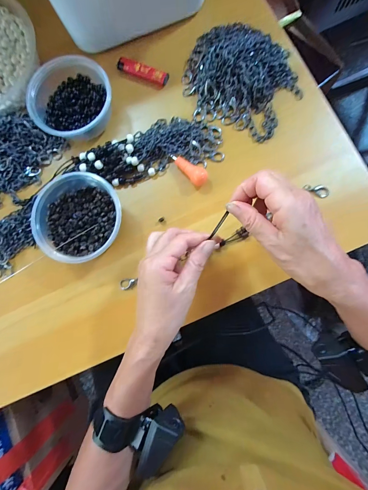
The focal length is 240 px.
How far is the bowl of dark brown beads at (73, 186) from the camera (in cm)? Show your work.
Endpoints: (75, 171), (75, 264)
Actual size: about 12.1 cm
Size in pixels = 264 - 171 = 93 px
Distance from the camera = focal length * actual size / size in pixels = 240 * 12.1 / 93 = 31.2 cm
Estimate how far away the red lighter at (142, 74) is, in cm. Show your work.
Endpoints: (117, 62), (167, 82)
Actual size: about 8.2 cm
Size in pixels = sqrt((167 - 117)^2 + (82 - 62)^2) = 54 px
Distance from the camera = focal length * actual size / size in pixels = 240 * 8.2 / 54 = 36.4 cm
